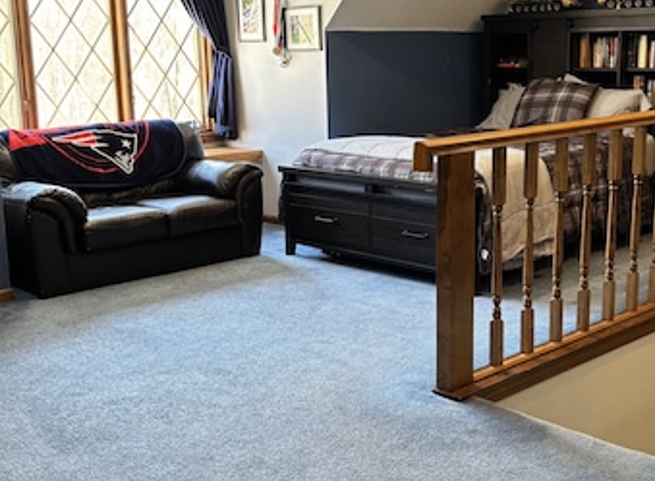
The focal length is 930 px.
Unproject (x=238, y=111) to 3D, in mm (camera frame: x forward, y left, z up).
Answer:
(6871, 653, 952)

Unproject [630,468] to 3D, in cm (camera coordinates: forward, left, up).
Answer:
(266, -87, -65)

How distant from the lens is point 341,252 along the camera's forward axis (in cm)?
528

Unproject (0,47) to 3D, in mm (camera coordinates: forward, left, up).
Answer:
(5849, 2032, 1204)

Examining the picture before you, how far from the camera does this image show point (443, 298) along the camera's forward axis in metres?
3.16

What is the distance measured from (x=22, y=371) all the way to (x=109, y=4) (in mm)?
3406

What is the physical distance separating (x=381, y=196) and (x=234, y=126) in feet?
7.09

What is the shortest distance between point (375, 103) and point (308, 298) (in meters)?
2.22

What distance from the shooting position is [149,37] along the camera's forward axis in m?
6.57

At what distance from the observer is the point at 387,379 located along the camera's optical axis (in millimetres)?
3426

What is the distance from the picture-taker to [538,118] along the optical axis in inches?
239

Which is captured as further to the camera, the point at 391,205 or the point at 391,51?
the point at 391,51

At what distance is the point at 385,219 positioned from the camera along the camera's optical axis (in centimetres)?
500

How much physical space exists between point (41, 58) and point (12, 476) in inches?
154

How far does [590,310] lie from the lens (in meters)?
3.86

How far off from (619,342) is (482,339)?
1.81 feet

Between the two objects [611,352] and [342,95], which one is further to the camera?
[342,95]

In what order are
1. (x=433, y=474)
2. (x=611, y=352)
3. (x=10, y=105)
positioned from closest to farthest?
(x=433, y=474)
(x=611, y=352)
(x=10, y=105)

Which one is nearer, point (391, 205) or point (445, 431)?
point (445, 431)

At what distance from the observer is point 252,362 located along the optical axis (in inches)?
144

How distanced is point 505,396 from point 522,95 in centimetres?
350

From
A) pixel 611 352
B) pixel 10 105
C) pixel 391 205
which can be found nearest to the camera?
pixel 611 352

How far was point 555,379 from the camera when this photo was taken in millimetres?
3457
